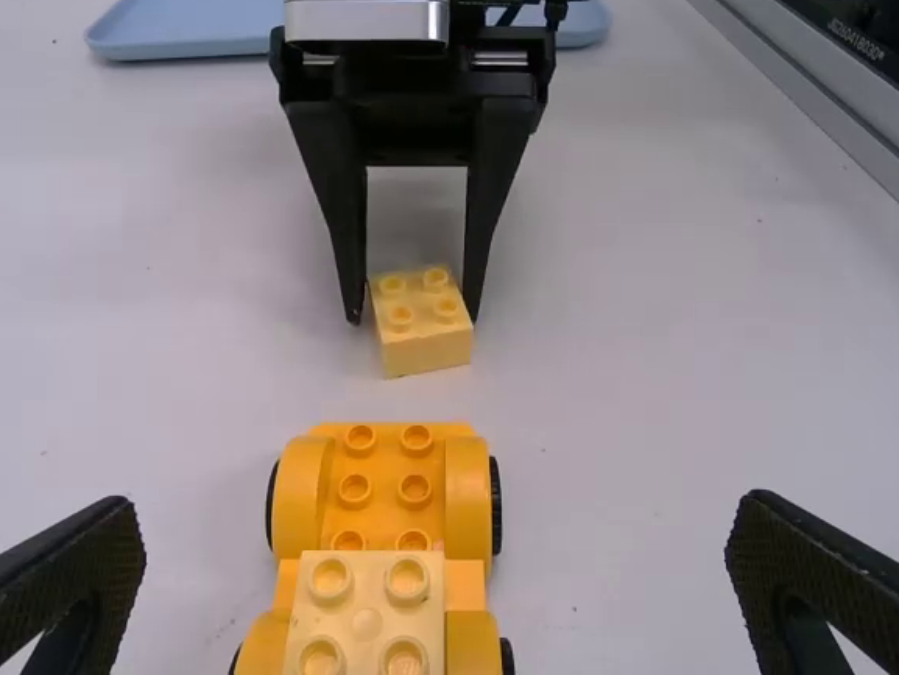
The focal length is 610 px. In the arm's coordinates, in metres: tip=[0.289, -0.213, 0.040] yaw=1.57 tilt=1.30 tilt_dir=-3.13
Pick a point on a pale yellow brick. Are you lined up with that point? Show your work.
Pale yellow brick: pixel (366, 622)
Where the gripper would land if lowered vertically: (452, 629)
Error right in the picture ~ -0.017 m
Error up in the picture ~ 0.002 m
Picture right, in the arm's axes = (cos(yaw), sin(yaw)) = (cos(1.57), sin(1.57)) = (0.001, 1.000)
Picture up, in the arm's axes = (-sin(yaw), cos(yaw)) = (-1.000, 0.001)
Move = error right * picture right + error up * picture up = -0.017 * (0.001, 1.000) + 0.002 * (-1.000, 0.001) = (-0.002, -0.017) m
New position = tip + move = (0.289, -0.213) + (-0.002, -0.017) = (0.287, -0.230) m
Length of the move = sqrt((-0.002)**2 + (-0.017)**2) = 0.017 m
Lined up (within 0.02 m)? 0.017 < 0.02, so yes
